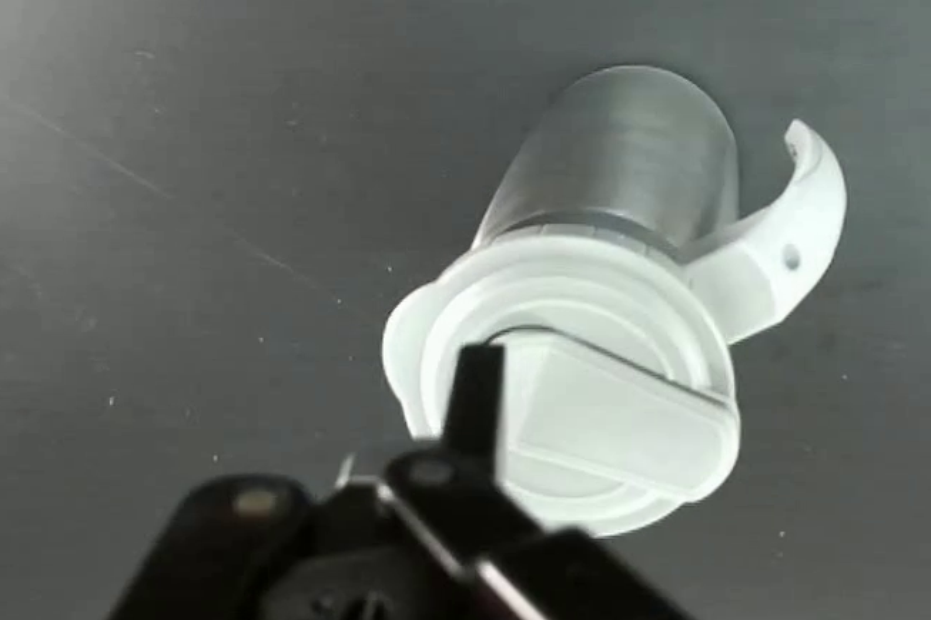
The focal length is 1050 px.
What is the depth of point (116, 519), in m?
0.616
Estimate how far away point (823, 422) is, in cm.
52.2
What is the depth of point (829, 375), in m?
0.512
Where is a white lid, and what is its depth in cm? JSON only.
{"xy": [622, 418], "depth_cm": 25.4}
